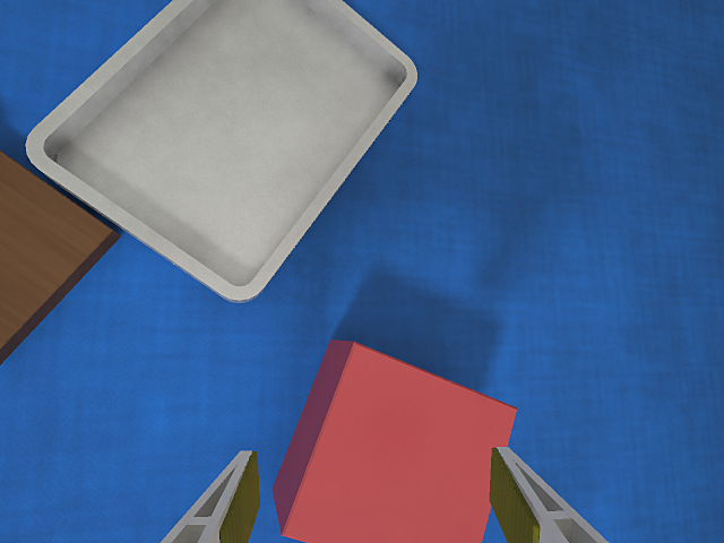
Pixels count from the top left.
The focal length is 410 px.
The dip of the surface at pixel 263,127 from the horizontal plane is 0°.
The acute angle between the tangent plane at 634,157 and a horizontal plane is 0°.
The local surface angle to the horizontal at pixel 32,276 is 0°.
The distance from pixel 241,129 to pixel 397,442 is 154 millimeters.
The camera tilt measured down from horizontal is 72°.
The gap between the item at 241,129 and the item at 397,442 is 39 millimeters.
